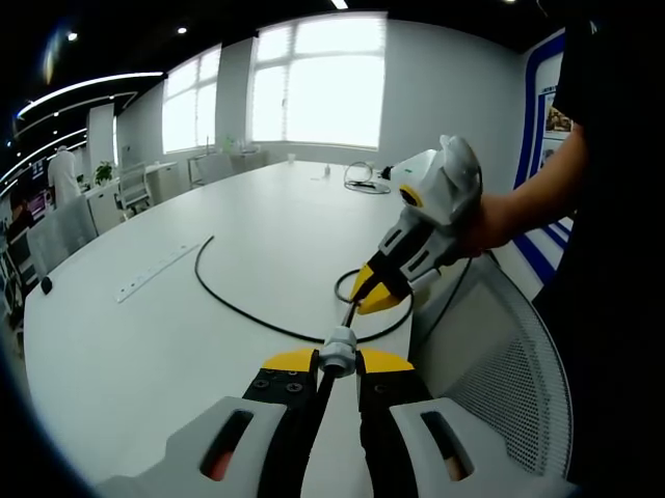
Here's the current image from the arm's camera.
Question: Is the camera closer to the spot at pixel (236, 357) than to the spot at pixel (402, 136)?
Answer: yes

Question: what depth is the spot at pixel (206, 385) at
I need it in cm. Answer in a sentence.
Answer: The z-distance from the camera to the spot at pixel (206, 385) is 22.9 cm.

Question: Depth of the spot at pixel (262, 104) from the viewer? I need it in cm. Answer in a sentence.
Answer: The camera's distance to the spot at pixel (262, 104) comes out to 236.6 cm.

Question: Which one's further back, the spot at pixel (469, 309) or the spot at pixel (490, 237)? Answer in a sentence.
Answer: Seen from the camera, of the spot at pixel (469, 309) and the spot at pixel (490, 237) the further one is the spot at pixel (469, 309).

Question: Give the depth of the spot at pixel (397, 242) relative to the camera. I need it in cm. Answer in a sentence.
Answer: The camera's distance to the spot at pixel (397, 242) comes out to 24.9 cm.

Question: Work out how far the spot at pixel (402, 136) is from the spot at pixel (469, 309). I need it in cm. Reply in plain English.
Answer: Straight-line distance, the spot at pixel (402, 136) to the spot at pixel (469, 309): 225.6 cm.

